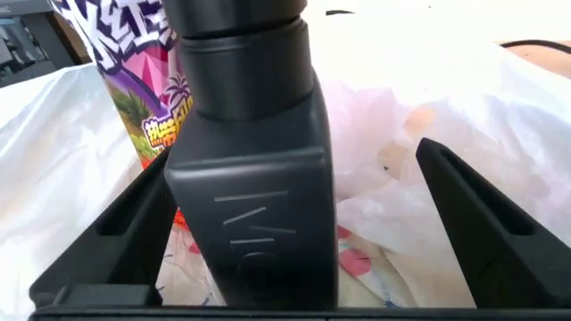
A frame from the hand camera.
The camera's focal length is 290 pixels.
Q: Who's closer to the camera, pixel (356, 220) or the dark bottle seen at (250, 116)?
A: The dark bottle seen at (250, 116)
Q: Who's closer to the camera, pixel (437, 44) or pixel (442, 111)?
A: Pixel (442, 111)
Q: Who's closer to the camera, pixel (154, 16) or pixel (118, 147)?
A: Pixel (154, 16)
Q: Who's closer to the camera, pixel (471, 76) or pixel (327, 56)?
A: Pixel (471, 76)
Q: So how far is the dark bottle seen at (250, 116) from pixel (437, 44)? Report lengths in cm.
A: 13.1 centimeters
